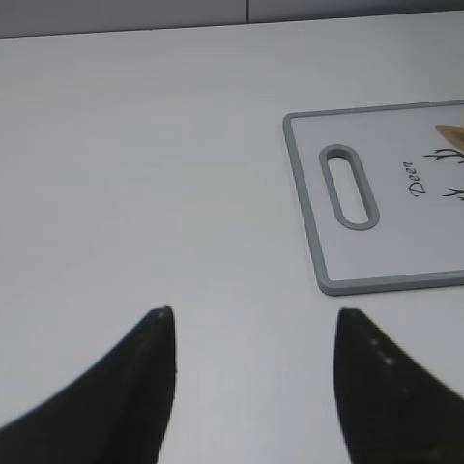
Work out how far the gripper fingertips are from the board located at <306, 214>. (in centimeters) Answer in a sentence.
The board located at <306, 214> sits 31.9 cm from the gripper's fingertips.
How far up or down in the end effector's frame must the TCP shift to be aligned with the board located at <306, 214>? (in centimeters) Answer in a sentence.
The up/down offset of the board located at <306, 214> from the tool axis, in the gripper frame, is 7.6 cm down.
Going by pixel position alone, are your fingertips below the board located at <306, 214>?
Yes.
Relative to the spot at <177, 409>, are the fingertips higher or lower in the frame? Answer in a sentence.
The fingertips are higher in the frame.
